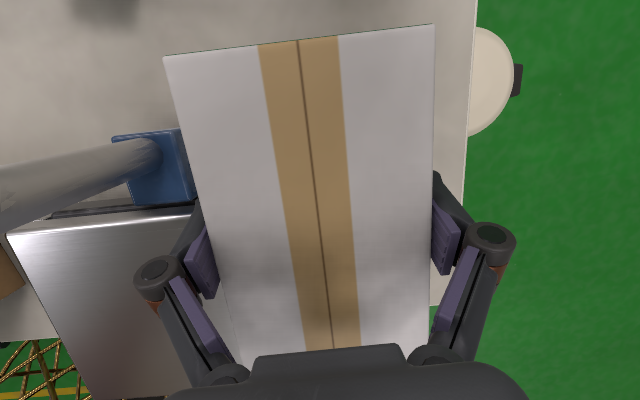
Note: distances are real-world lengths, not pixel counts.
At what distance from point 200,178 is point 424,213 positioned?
0.279 feet

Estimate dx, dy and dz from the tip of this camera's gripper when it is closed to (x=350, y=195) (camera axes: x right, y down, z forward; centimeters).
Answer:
(1.2, -0.4, -3.3)

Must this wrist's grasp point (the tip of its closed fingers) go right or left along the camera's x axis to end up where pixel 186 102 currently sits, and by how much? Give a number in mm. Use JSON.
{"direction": "left", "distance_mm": 44}

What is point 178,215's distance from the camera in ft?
0.84

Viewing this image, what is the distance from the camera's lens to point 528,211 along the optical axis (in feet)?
3.78

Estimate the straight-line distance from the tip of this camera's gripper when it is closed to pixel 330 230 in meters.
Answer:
0.03

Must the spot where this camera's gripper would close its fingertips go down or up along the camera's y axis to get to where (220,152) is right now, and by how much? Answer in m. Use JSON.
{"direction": "up", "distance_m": 0.019}

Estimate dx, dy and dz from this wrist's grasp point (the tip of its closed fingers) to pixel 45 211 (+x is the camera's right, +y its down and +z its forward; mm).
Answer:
(-149, 4, 13)

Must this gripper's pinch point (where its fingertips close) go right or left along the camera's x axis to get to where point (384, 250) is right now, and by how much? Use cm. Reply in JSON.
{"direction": "right", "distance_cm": 2.6}

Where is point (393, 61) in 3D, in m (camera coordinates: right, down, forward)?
(0.024, -0.045, 0.089)

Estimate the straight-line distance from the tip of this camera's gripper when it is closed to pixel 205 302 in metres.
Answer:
0.22

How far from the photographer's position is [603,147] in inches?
41.82

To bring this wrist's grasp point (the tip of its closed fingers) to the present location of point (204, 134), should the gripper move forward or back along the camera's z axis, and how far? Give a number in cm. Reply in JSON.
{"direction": "back", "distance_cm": 4.1}

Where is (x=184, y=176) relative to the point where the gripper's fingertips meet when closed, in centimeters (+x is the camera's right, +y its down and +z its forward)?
(-13.0, -2.5, 12.8)

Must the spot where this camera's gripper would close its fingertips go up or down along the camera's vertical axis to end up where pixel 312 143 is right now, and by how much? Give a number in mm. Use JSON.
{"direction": "up", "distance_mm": 22}

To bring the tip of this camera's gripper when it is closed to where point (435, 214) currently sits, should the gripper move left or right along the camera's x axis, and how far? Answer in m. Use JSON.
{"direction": "right", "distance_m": 0.045}

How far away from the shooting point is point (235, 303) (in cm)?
11.8

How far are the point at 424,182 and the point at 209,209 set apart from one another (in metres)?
0.08

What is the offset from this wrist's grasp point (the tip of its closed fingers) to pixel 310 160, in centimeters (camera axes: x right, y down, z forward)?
(-0.3, -1.6, -3.8)

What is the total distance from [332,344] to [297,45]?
0.401 ft
